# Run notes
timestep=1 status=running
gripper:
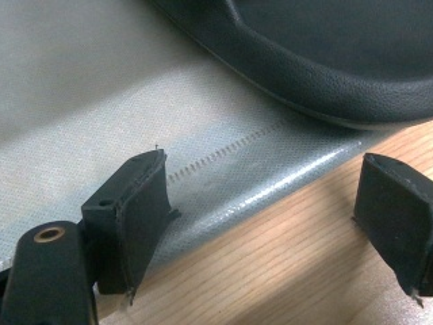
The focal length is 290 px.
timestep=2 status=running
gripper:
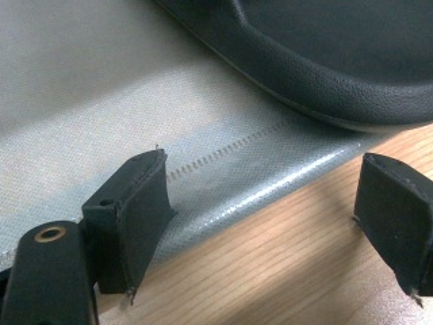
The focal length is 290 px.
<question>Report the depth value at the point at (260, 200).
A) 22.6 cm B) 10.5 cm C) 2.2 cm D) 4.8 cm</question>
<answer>B)</answer>
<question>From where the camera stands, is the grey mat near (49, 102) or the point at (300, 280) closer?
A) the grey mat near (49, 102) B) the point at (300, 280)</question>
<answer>B)</answer>
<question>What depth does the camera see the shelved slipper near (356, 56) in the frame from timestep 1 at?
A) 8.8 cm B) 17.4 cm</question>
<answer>A)</answer>
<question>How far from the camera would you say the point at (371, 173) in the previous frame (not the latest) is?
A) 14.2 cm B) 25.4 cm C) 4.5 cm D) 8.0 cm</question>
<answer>D)</answer>
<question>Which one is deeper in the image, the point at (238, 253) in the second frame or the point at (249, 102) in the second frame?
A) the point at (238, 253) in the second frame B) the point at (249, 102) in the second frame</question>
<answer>B)</answer>
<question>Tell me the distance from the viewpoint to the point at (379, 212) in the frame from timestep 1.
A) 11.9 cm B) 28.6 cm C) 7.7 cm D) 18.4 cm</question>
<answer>C)</answer>
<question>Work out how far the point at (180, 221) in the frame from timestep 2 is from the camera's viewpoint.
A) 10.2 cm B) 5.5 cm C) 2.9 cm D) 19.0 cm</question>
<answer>A)</answer>
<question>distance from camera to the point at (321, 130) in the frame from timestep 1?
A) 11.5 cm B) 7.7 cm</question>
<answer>A)</answer>
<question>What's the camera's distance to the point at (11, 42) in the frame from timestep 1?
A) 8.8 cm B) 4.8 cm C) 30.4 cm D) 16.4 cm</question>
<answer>D)</answer>
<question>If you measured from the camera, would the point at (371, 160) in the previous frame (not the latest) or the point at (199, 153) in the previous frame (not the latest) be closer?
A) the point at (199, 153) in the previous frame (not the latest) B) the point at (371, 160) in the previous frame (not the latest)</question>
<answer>B)</answer>
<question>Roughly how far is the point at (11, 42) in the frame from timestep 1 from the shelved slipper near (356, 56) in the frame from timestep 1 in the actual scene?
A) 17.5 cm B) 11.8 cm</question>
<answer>A)</answer>
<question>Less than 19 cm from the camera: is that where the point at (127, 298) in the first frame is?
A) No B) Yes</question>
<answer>B)</answer>
